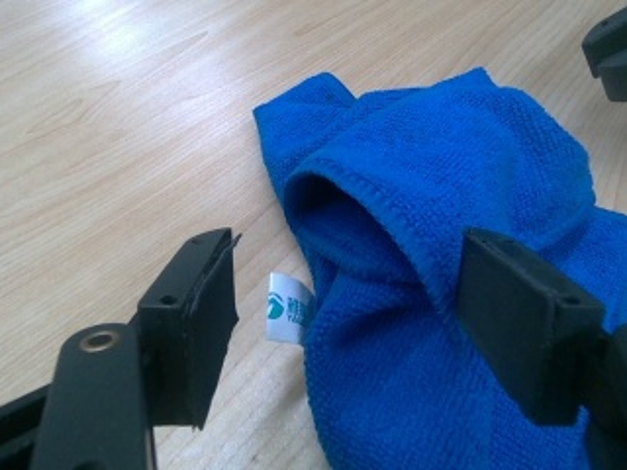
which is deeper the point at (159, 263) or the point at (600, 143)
The point at (600, 143).
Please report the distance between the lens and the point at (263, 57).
Around 0.271 meters.
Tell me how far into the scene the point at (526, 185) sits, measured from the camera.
Around 0.163 meters.
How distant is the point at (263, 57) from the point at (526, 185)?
Around 0.183 meters.
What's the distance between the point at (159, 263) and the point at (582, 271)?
Around 0.172 meters.
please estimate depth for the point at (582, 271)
Around 0.169 meters.
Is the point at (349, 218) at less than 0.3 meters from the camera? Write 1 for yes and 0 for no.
1
